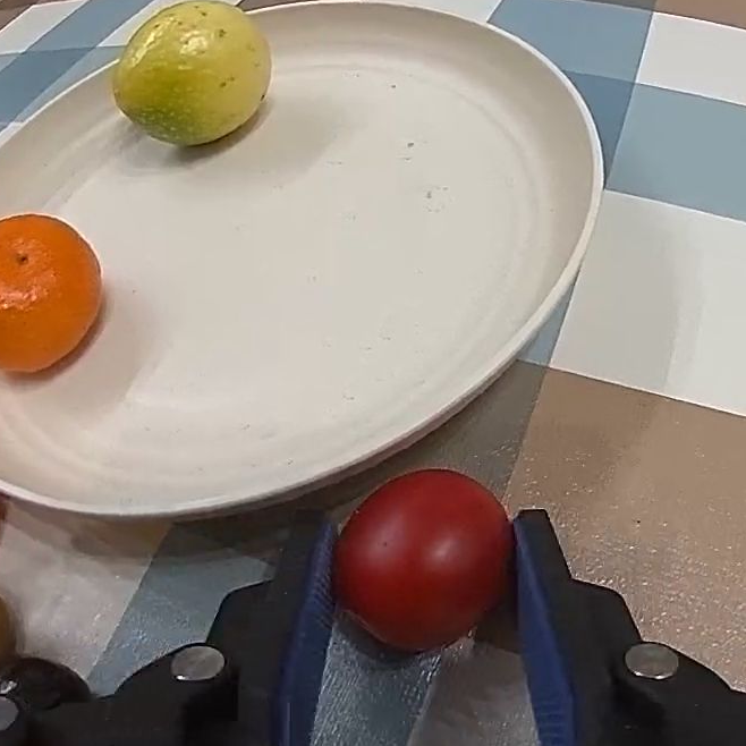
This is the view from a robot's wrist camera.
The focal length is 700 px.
<question>With the big yellow-green fruit at [194, 71] as the reference, is the glossy red tomato at [427, 548] to its left or right in the image?</question>
<answer>right</answer>
<question>The orange at [24, 281] stays put; if you carried the glossy red tomato at [427, 548] there, would you move it right or left across the image?</question>
<answer>left</answer>
<question>If a person carried the plate at [320, 281] to the glossy red tomato at [427, 548], would they be moving it farther from the camera or closer to the camera?</question>
<answer>closer</answer>
<question>is a 6.8 cm opening between the fingers too small for the glossy red tomato at [427, 548]? True or false?</question>
<answer>false</answer>
<question>in this photo, which way does the plate at [320, 281] have to slide to end up at the big yellow-green fruit at [194, 71]: right or left?</question>
<answer>left</answer>
<question>If the big yellow-green fruit at [194, 71] were pushed to the glossy red tomato at [427, 548], would it move closer to the viewer or farther from the viewer?</question>
<answer>closer</answer>
<question>In the picture, does the path from the glossy red tomato at [427, 548] to the orange at [24, 281] go down or up?</question>
<answer>up</answer>
